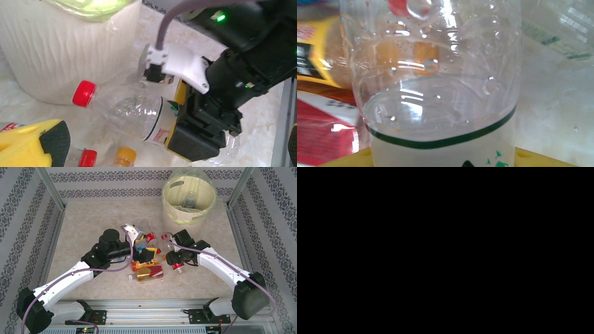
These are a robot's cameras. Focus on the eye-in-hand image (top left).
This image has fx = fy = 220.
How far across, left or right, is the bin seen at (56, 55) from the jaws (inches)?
left: 6.8
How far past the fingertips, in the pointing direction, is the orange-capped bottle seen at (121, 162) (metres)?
0.147
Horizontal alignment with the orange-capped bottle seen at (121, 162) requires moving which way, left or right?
left
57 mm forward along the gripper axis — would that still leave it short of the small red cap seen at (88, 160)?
yep
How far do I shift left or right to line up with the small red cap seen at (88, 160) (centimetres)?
left: 12.5
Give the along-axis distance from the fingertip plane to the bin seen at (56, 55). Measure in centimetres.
21.0
